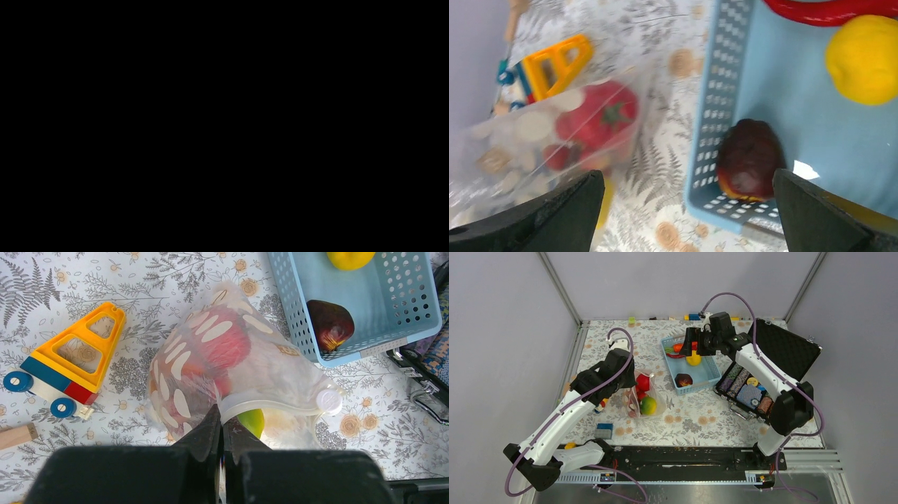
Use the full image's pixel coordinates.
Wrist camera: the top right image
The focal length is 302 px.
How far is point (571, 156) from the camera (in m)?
0.33
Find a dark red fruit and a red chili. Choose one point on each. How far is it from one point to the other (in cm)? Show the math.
Dark red fruit: at (748, 160), depth ~ 28.6 cm
Red chili: at (851, 7), depth ~ 27.3 cm
Gap in the image plane ~ 16.8 cm
Depth gap = 28.6 - 27.3 = 1.3 cm
Total distance = sqrt(gap in the image plane**2 + depth gap**2) = sqrt(16.8**2 + 1.3**2) = 16.9 cm
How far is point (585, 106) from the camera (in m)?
0.33
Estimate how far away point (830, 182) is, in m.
0.31
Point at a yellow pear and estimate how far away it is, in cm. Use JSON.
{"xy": [878, 55], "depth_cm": 23.3}
